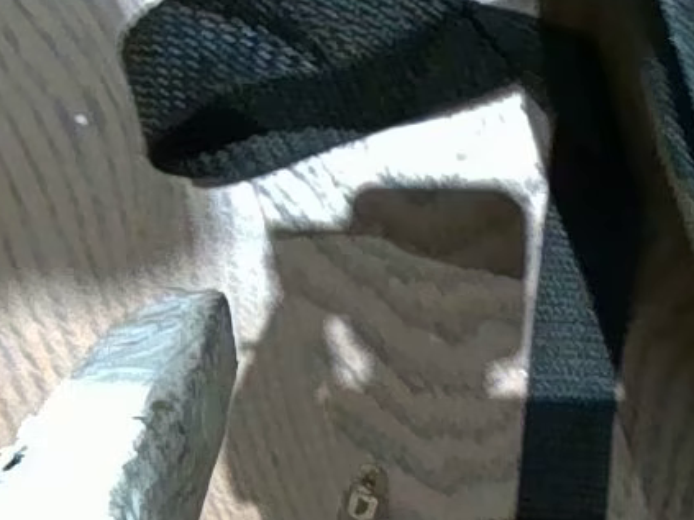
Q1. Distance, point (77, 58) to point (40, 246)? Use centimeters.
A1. About 5.3 centimeters.

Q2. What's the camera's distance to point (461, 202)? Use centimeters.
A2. About 30.0 centimeters.

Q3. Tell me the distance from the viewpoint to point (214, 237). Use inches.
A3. About 12.3 inches.

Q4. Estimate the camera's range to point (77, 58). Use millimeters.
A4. About 311 millimeters.

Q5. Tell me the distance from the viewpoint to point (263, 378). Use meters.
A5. About 0.313 meters.

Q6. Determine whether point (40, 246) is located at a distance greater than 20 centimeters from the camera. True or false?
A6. True.

